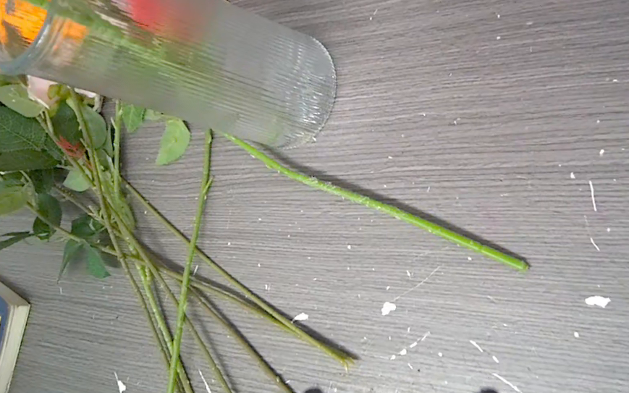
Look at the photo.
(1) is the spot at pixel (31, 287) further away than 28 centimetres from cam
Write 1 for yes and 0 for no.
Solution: 1
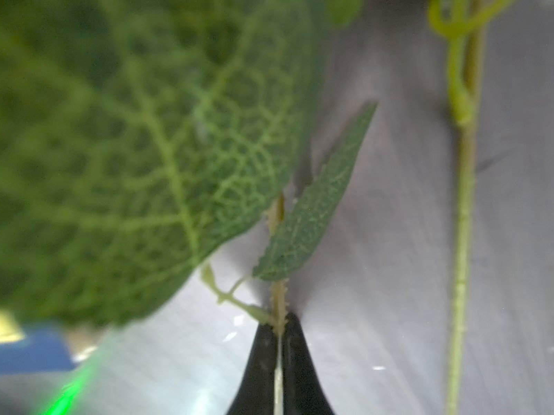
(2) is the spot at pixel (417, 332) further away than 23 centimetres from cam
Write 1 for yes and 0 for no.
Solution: 0
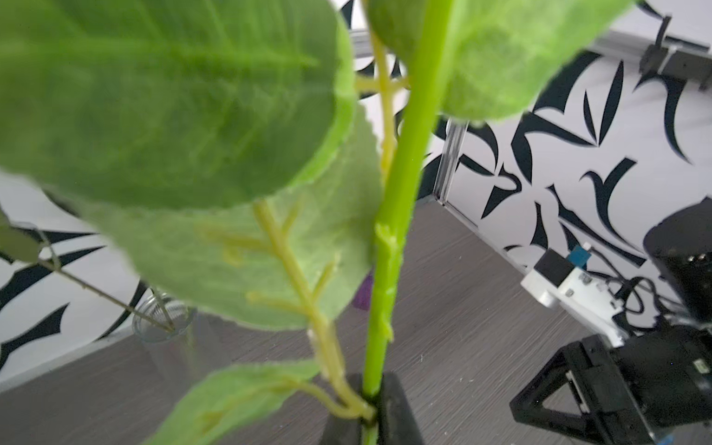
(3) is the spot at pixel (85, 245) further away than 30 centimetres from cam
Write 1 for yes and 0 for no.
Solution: 1
